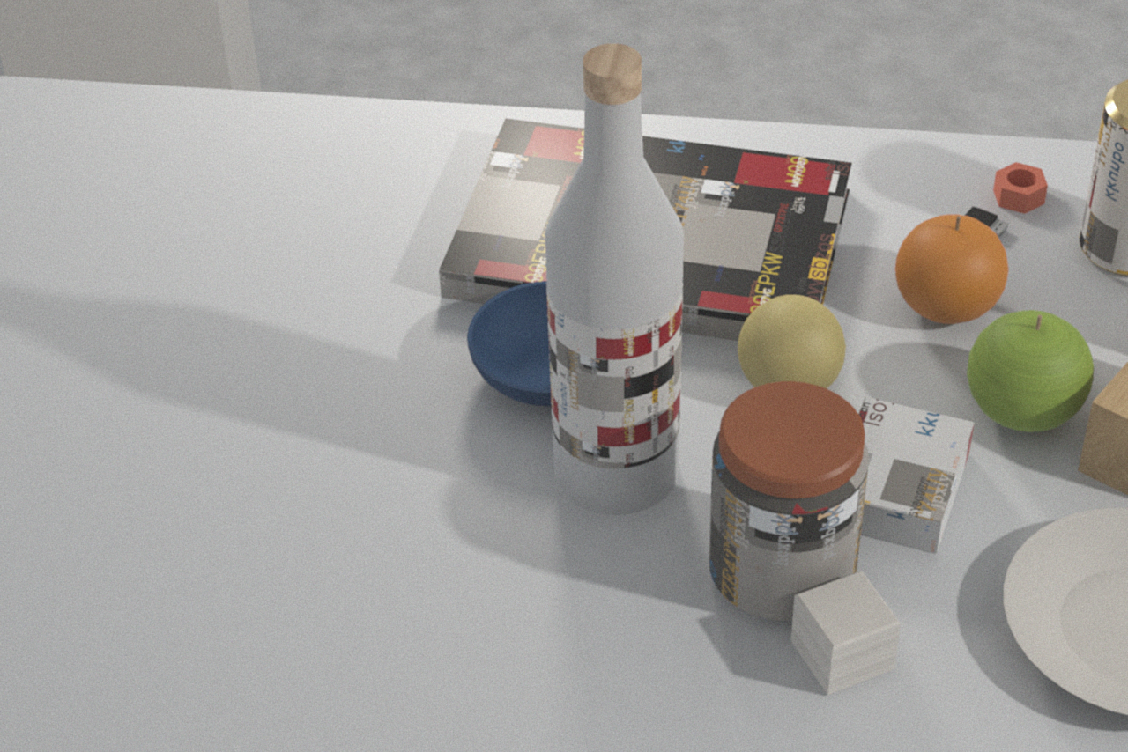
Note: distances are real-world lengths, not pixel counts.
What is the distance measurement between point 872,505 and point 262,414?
38.7 centimetres

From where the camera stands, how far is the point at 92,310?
54.33 inches

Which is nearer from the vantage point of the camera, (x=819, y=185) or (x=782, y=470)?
(x=782, y=470)

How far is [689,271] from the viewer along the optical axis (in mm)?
1356

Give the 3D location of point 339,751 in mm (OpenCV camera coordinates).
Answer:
(-121, 202, 1115)

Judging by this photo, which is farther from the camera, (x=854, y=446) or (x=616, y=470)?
(x=616, y=470)

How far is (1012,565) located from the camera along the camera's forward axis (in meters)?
1.173

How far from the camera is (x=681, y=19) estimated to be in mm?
3276

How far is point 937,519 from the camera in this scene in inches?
46.81

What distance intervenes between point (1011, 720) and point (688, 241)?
1.347 feet

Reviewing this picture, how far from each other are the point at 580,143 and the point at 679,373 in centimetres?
31.7

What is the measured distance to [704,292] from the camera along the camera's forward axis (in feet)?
4.399

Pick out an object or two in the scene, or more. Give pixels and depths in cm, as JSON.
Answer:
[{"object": "box", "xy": [911, 472], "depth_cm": 121.6}, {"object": "bottle", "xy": [614, 306], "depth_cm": 112.0}]

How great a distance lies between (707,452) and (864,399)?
101 mm

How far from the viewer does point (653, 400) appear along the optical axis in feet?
3.863

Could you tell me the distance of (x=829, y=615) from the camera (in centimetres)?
112.1

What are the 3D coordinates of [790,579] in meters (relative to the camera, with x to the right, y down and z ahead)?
(0.125, 0.112, 1.141)

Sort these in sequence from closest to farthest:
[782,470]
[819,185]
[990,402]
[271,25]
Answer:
[782,470] → [990,402] → [819,185] → [271,25]
